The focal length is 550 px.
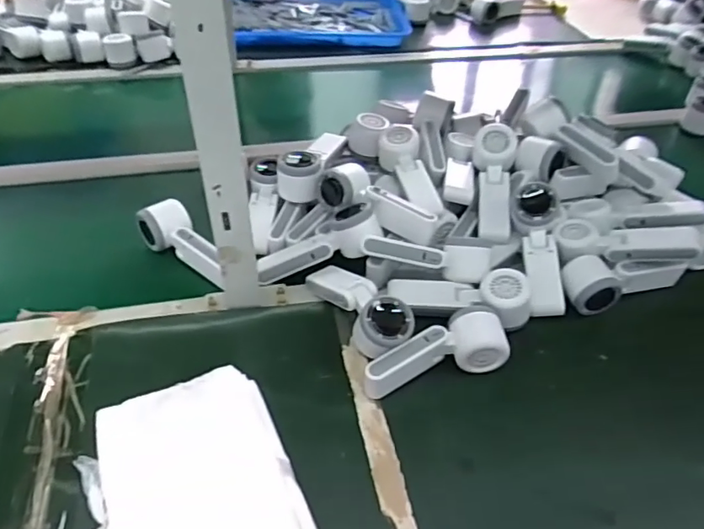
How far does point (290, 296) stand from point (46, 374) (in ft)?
0.91

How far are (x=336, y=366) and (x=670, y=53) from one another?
111.0 centimetres

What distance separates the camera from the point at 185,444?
50.2 centimetres

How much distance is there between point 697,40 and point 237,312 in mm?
1182

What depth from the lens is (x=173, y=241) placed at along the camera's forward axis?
0.71 meters

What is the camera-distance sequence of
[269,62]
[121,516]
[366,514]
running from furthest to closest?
[269,62] → [366,514] → [121,516]

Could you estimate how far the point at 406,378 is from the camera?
0.59 m

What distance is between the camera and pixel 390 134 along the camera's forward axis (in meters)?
0.78

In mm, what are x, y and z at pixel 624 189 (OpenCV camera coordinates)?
(392, -107, 793)

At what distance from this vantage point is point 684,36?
1.23m

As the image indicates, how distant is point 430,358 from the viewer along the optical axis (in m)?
0.60

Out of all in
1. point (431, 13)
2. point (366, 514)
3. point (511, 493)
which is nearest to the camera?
point (366, 514)

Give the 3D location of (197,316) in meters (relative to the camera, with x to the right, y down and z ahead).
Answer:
(-0.182, 0.061, 0.649)

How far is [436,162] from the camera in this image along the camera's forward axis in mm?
757

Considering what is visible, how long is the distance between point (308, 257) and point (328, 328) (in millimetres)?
94

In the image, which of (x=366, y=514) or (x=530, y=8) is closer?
(x=366, y=514)

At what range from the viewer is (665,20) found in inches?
53.62

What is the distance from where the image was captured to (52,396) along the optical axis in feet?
1.85

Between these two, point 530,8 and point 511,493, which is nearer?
point 511,493

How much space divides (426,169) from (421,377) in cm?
29.5

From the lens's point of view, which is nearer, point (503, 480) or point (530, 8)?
point (503, 480)

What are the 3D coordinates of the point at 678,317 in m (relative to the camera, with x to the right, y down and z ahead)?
(0.462, 0.075, 0.781)

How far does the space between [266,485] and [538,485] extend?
0.32 meters
